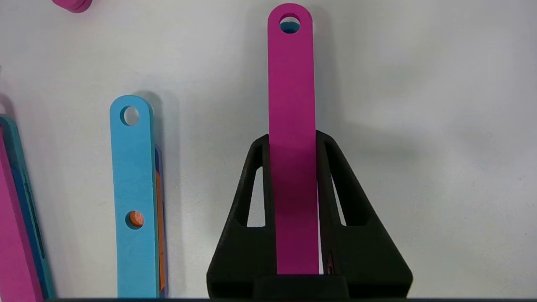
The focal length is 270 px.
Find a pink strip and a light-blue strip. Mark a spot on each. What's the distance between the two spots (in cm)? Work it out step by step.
Pink strip: at (291, 105), depth ~ 11.8 cm
Light-blue strip: at (133, 197), depth ~ 13.1 cm
Gap in the image plane ~ 8.5 cm
Depth gap = 13.1 - 11.8 = 1.3 cm
Distance = sqrt(gap in the image plane**2 + depth gap**2) = sqrt(8.5**2 + 1.3**2) = 8.6 cm
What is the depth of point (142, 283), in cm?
13.2
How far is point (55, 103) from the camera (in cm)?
14.3
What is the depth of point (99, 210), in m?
0.144
